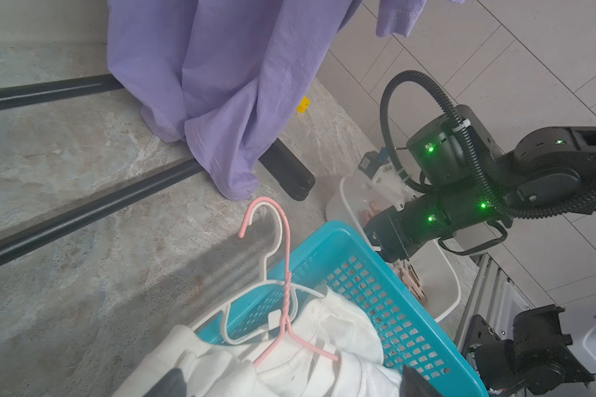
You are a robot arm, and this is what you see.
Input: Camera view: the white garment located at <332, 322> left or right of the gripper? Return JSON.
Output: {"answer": "right"}
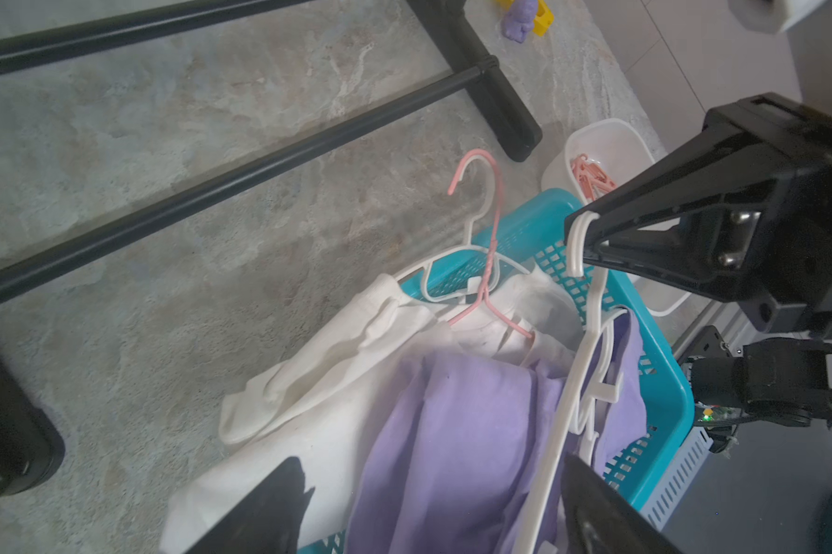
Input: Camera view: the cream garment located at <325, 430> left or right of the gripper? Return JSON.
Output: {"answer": "left"}
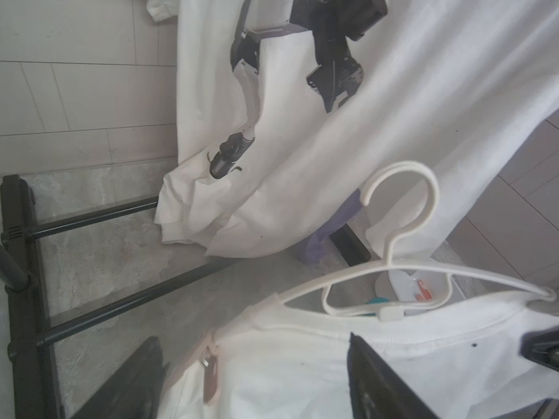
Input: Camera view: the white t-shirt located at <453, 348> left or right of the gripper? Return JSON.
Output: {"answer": "right"}
